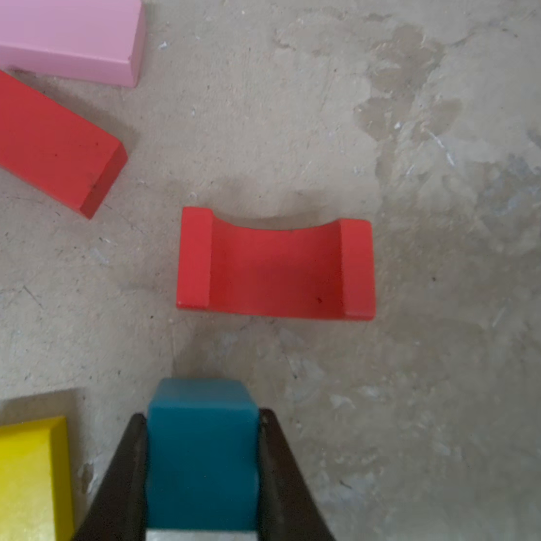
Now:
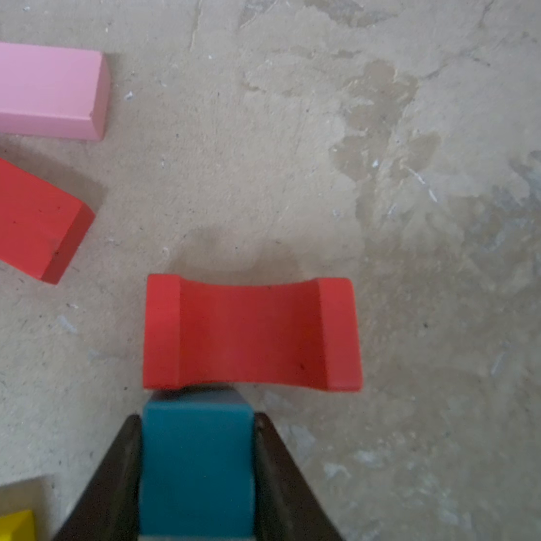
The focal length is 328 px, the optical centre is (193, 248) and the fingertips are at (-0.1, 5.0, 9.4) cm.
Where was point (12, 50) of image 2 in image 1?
out of view
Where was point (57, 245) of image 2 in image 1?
[95, 179]
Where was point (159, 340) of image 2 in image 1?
[191, 269]
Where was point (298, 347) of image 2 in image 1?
[317, 284]
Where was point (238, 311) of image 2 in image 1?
[262, 252]
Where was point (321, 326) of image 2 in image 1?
[340, 261]
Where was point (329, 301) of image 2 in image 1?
[349, 241]
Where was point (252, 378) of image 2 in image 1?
[271, 313]
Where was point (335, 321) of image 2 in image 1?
[353, 258]
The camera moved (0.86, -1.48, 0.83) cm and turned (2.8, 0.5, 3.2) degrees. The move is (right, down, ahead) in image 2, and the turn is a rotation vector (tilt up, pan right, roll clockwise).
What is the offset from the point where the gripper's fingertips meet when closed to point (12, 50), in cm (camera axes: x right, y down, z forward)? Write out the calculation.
In image 1: out of view, so can't triangulate
Estimated depth ~ 12.6 cm
Right of the camera ~ -7.0 cm
Down from the camera ~ -7.2 cm
From the fingertips = (right, down, depth) - fingertips = (-7.0, -7.2, 12.6) - (-0.1, 5.0, 9.4) = (-6.9, -12.2, 3.2) cm
Between the fingers? no
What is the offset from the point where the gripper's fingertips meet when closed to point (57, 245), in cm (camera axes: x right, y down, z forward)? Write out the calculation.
In image 1: (95, 179)
Lens distortion: small, but non-square pixels can throw off triangulation
Estimated depth ~ 11.1 cm
Right of the camera = (x - centre x) * depth / focal length = (57 - 193) * 11.1 / 328 = -4.6 cm
Down from the camera = (y - centre y) * depth / focal length = (245 - 248) * 11.1 / 328 = -0.1 cm
From the fingertips = (right, down, depth) - fingertips = (-4.6, -0.1, 11.1) - (-0.1, 5.0, 9.4) = (-4.5, -5.1, 1.7) cm
Between the fingers? no
